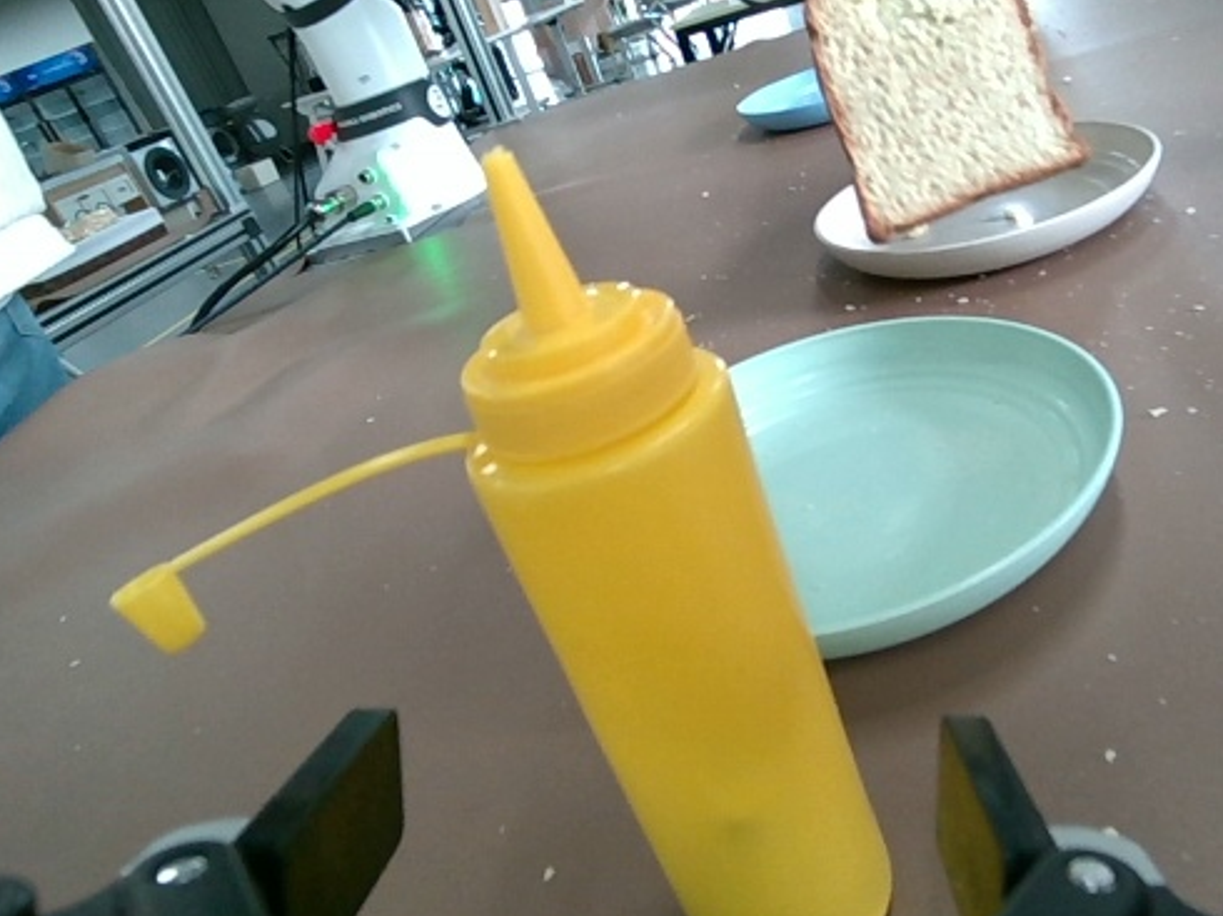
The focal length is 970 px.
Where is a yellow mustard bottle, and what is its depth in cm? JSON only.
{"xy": [612, 460], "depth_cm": 14.9}
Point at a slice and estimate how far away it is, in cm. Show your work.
Location: (949, 116)
Edge pixels: (833, 113), (1032, 32)
Apparent span = √((1032 − 833)² + (113 − 32)²) = 215 px
Physical span ≈ 11.1 cm
Depth = focal length × physical span / apparent span = 970 × 11.1 / 215 = 50.1 cm
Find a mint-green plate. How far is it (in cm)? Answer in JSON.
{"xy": [932, 453], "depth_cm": 36.6}
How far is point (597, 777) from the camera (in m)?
0.280
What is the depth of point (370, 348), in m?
0.743
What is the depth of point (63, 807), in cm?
34.6
